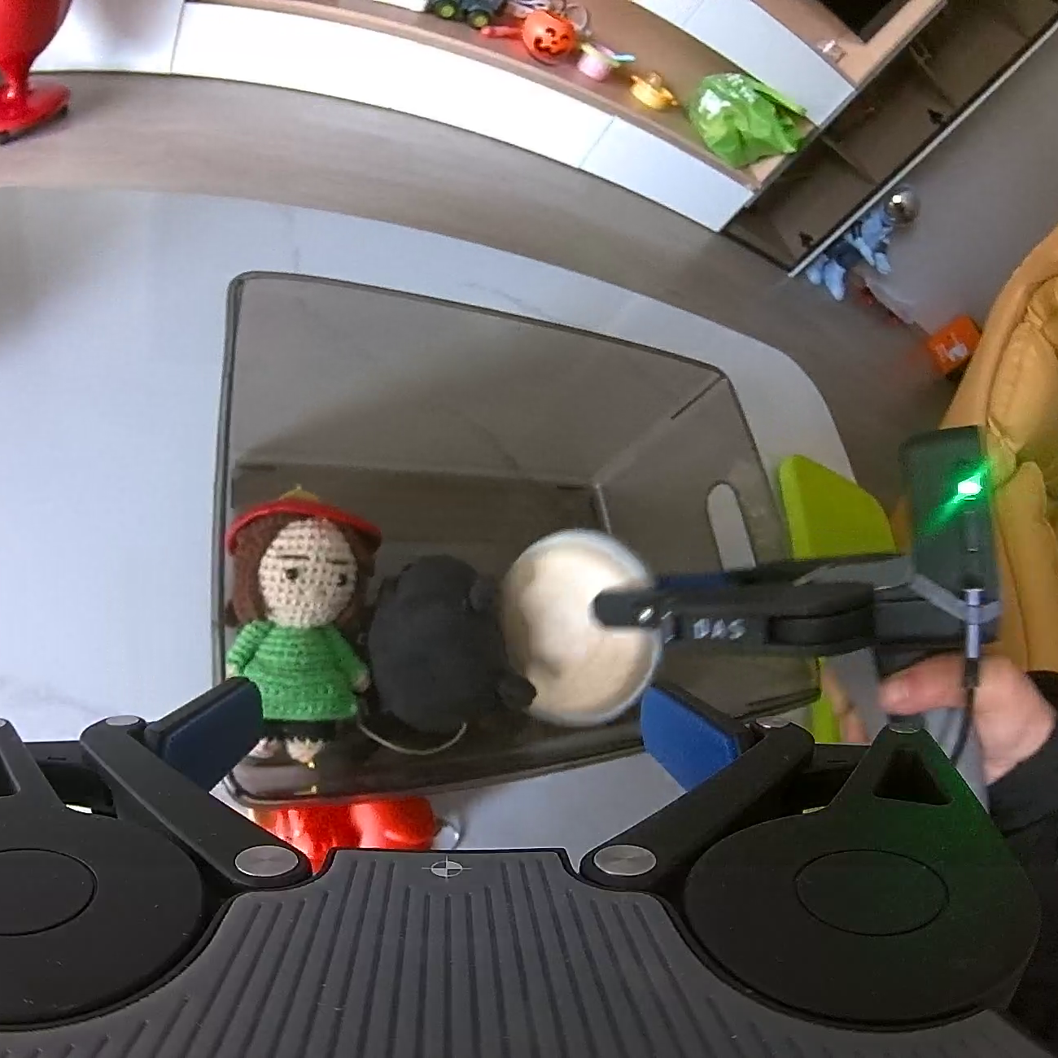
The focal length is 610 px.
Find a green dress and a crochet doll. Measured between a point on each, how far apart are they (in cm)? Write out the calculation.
Green dress: pixel (305, 674), depth ≈ 27.8 cm
Crochet doll: pixel (305, 556), depth ≈ 27.4 cm
Offset in the image plane ≈ 5.6 cm
Depth offset = 27.8 − 27.4 = 0.4 cm
Distance = √(offset in the image plane² + depth offset²) = √(5.6² + 0.4²) = 5.6 cm
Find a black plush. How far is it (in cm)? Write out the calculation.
Position in the image: (436, 652)
Edge pixels: (410, 564), (465, 722)
Size in the image = √((465 − 410)² + (722 − 564)²) = 167 px
Actual size ≈ 8.4 cm
Distance = focal length × actual size ÷ size in the image = 610 × 8.4 ÷ 167 = 30.7 cm
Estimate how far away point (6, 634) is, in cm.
26.7
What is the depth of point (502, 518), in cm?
42.2
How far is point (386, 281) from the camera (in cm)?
46.8
